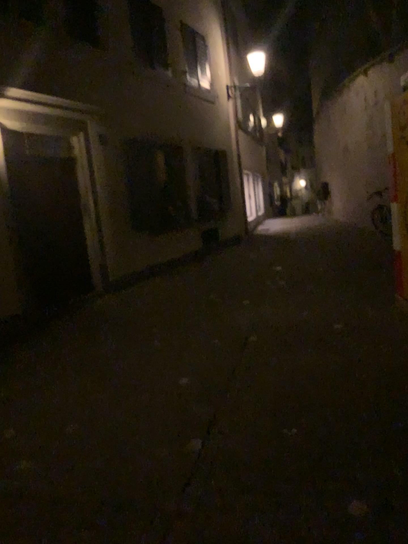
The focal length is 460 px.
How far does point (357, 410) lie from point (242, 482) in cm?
97

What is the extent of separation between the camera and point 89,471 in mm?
2582

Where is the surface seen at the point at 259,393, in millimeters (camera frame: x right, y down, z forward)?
(409, 925, 3334)

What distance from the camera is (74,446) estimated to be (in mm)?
2854

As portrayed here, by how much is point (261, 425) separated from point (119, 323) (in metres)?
2.47

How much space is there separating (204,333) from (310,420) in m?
1.88

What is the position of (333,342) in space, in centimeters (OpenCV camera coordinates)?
(117, 68, 410)

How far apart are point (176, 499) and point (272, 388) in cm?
128

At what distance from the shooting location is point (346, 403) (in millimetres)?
2982

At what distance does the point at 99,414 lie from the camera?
322 cm

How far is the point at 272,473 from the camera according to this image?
236cm

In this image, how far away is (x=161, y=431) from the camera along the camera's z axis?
294 cm

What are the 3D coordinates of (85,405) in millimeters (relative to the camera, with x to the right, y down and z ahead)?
(-861, 1021, 3344)

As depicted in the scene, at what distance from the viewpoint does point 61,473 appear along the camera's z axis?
2.59 meters

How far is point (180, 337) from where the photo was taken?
175 inches

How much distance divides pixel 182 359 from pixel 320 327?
147cm

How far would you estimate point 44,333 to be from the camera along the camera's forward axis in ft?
15.5
